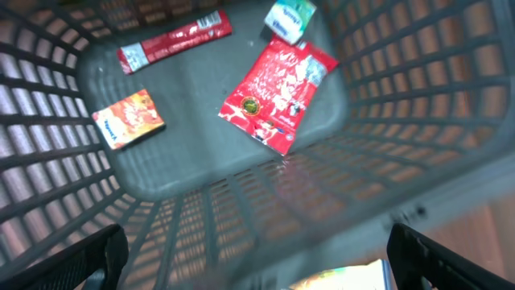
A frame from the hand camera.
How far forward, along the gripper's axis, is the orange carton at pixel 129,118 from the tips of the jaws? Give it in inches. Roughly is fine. Approx. 10 inches.
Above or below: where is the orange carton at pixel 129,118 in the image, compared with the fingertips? Above.
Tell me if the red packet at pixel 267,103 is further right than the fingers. Yes.
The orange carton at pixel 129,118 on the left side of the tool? Yes.
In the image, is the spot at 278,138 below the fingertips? No.
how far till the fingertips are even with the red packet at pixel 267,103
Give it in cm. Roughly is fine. Approx. 29 centimetres.
